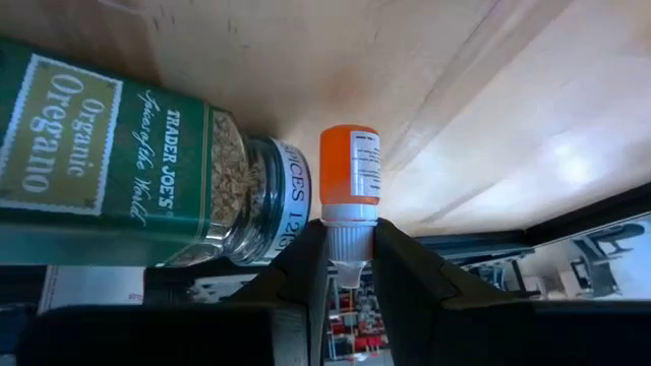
gripper aperture needed for the small orange bottle at (349,193)? In inches, please. Number only. -> 0.6
Estimate the distance between the camera and the spice jar at (260,192). In inches, please. Number only. -> 3.8
Quick check: how far is the spice jar at (260,192) from the small orange bottle at (349,193)? In inches, please. Number only. -> 1.0
